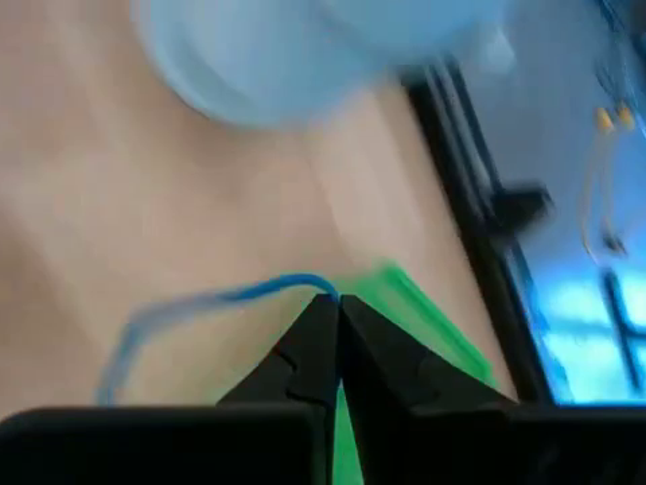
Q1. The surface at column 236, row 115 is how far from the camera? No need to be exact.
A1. 22 cm

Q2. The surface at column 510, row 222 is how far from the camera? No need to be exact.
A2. 32 cm

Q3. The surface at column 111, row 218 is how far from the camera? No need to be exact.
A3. 19 cm

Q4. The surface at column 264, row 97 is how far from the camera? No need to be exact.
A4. 17 cm

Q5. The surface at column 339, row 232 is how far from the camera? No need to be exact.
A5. 27 cm

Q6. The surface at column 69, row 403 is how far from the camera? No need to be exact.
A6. 18 cm

